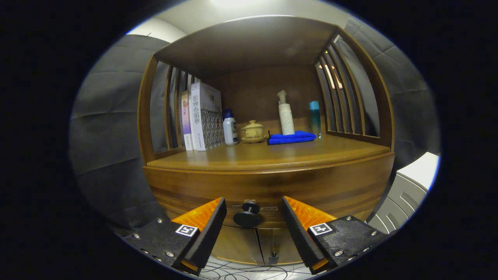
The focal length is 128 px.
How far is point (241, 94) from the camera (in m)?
0.52
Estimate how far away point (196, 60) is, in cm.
32.6
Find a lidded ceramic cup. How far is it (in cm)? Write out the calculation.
Pixel: (252, 130)
Edge pixels: (242, 128), (263, 128)
Size in the image = 263 - 242 = 21 px
Actual size ≈ 6.7 cm
Distance from the camera = focal length · actual size / size in the image = 128 · 6.7 / 21 = 40.8 cm
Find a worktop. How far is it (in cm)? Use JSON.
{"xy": [272, 157], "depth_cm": 21.6}
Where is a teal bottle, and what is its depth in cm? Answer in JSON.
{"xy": [315, 116], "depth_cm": 40.5}
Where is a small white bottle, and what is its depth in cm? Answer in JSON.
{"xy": [230, 128], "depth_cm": 41.2}
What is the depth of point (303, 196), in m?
0.17
